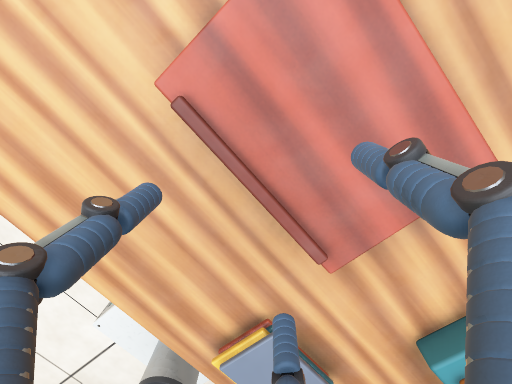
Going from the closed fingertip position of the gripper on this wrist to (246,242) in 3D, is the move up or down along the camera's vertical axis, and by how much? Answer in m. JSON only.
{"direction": "down", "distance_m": 0.034}

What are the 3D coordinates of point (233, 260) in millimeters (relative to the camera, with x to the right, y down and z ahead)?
(-26, 81, 316)

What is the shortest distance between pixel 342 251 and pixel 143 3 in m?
0.275

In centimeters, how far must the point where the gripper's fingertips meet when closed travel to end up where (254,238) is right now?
14.2

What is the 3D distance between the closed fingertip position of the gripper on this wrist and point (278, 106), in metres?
0.093

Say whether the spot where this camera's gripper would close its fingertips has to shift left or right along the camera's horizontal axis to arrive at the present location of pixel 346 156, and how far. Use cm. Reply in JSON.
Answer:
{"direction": "right", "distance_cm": 6.5}

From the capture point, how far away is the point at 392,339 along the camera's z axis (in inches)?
13.60

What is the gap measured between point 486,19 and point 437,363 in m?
0.349

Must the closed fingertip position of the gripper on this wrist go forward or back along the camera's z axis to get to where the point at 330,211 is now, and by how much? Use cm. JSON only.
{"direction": "forward", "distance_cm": 6.0}

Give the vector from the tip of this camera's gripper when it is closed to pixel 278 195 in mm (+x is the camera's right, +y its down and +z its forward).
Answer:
(13, -21, 57)

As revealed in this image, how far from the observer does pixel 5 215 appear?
31.0cm

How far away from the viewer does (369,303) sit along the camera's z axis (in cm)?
32.7

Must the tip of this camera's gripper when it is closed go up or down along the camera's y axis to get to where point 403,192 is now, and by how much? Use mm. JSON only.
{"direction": "up", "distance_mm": 24}

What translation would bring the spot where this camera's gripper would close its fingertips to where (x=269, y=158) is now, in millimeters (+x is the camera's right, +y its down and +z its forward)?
(5, -50, 46)

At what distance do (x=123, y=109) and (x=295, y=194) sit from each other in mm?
186

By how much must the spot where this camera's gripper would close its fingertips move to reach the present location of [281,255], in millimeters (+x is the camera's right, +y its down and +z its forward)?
(24, 50, 145)

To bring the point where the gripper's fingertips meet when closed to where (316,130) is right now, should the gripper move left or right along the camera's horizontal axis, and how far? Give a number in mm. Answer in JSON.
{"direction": "right", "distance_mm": 40}

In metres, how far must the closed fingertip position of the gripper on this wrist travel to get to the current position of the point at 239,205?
0.128

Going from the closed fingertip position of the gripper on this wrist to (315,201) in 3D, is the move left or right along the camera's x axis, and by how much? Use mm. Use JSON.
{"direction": "right", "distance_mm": 44}

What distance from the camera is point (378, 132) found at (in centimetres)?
20.0
